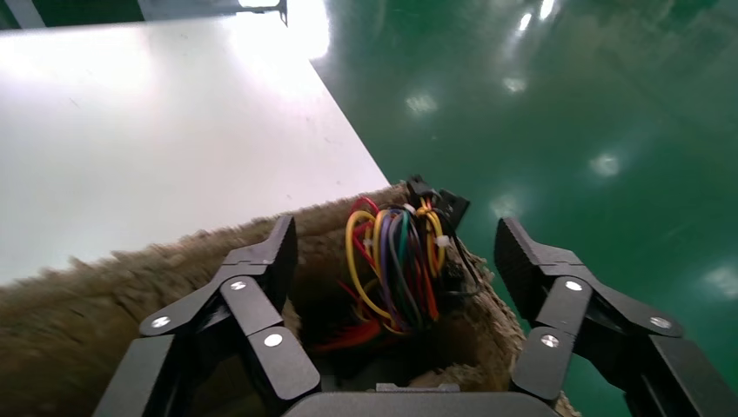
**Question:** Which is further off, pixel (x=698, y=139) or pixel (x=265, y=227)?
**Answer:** Pixel (x=698, y=139)

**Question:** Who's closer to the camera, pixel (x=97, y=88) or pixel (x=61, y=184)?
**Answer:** Pixel (x=61, y=184)

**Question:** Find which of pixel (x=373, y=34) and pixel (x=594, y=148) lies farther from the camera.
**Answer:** Pixel (x=373, y=34)

